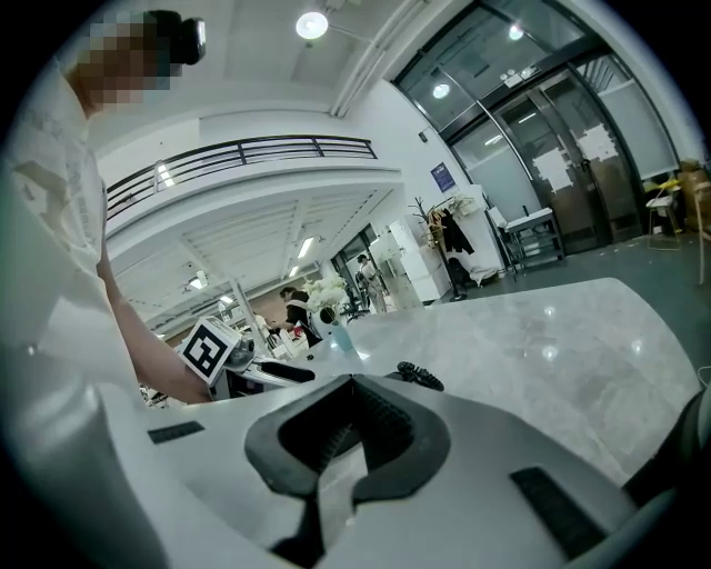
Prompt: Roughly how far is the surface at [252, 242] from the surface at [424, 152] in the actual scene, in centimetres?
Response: 339.4

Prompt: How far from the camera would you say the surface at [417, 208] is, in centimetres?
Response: 278.5

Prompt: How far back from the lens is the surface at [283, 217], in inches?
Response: 99.3

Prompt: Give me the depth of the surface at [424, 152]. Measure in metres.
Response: 2.282

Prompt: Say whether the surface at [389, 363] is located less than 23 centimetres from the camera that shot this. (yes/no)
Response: no

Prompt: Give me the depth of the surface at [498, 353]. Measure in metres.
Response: 0.248

